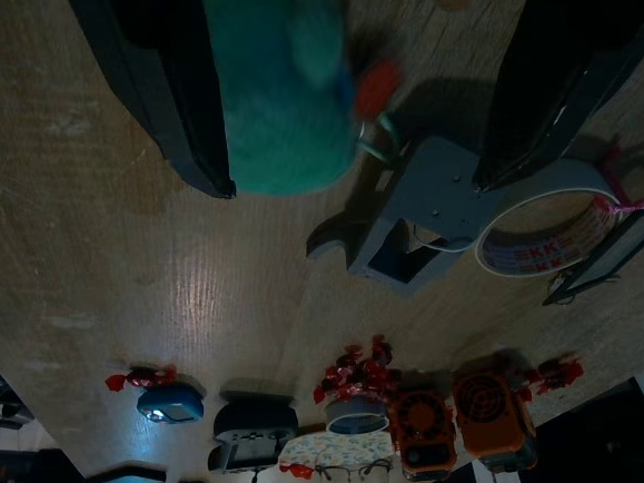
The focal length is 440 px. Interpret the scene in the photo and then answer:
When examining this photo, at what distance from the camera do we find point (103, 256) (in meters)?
0.295

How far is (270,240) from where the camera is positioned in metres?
0.290

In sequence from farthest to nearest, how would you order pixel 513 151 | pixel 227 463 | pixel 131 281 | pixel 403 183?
pixel 227 463 > pixel 131 281 > pixel 403 183 > pixel 513 151

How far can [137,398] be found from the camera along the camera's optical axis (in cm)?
49.6

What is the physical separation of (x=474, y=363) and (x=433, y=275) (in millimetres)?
253

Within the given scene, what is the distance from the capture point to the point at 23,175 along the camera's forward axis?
23.8cm

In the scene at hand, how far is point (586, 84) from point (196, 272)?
0.919 ft

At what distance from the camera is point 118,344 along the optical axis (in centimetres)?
39.5

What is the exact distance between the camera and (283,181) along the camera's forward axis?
214 millimetres

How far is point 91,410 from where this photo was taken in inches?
20.31

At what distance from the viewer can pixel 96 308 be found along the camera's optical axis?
0.345 metres

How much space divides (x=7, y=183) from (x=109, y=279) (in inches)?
3.87

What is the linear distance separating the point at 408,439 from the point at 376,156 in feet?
1.198

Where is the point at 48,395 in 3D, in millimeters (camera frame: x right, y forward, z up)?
(-298, 475, -168)

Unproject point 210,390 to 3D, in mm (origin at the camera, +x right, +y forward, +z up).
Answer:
(-123, 489, -165)

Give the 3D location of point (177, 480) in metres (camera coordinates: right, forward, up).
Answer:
(-0.265, 0.802, -0.437)

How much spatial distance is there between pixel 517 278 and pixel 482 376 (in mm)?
185

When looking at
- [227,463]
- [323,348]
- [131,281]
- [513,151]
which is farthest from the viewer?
[227,463]

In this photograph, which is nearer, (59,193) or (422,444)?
(59,193)

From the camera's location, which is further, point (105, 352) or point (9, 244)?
point (105, 352)

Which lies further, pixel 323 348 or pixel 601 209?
pixel 323 348

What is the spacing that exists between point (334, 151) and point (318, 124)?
0.020 m

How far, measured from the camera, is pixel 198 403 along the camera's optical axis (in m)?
0.484
